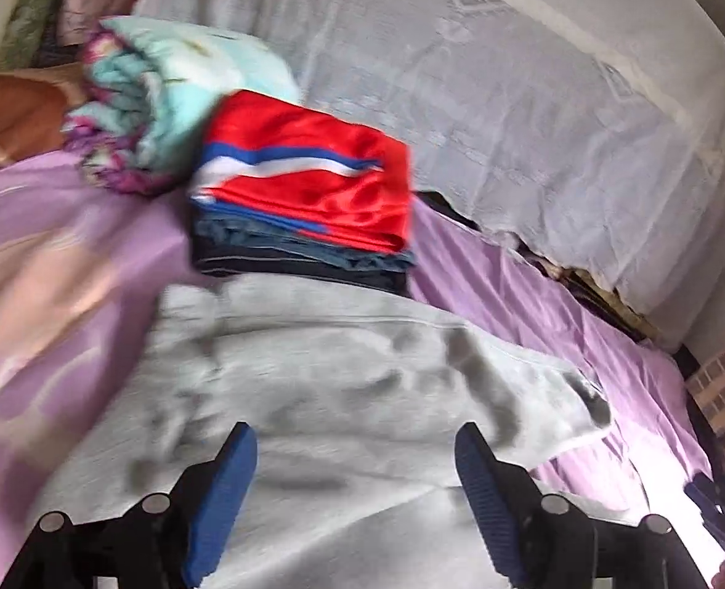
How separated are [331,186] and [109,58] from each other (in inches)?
13.02

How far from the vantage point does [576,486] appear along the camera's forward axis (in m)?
0.338

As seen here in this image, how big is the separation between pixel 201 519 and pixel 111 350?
0.186 meters

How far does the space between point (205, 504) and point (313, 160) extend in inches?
13.93

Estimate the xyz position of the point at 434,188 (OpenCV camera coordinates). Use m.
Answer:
(0.177, -0.263, 0.901)

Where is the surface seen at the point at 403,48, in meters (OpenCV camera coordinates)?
(0.095, -0.564, 0.732)

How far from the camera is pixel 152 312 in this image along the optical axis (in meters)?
0.254

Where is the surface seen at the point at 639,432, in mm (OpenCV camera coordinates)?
(549, 251, 560)

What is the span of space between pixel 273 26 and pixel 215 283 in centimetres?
72.1

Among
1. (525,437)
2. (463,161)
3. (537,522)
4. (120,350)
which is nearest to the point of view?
(537,522)

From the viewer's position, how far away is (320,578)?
5.79 inches

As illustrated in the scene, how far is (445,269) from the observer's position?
2.028 feet

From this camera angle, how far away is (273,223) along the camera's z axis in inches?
13.68

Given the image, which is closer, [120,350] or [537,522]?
[537,522]

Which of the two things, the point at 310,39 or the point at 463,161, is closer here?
the point at 310,39

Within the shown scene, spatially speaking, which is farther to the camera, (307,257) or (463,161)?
(463,161)

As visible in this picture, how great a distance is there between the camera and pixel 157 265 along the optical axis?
29.7 centimetres

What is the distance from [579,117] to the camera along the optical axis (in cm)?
75.7

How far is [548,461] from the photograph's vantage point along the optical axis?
352 millimetres

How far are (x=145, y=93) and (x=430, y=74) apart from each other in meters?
0.645

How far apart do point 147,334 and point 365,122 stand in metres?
0.745

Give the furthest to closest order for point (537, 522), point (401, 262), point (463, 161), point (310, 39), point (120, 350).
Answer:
point (463, 161) > point (310, 39) > point (401, 262) > point (120, 350) > point (537, 522)

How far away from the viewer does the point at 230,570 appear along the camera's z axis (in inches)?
5.18
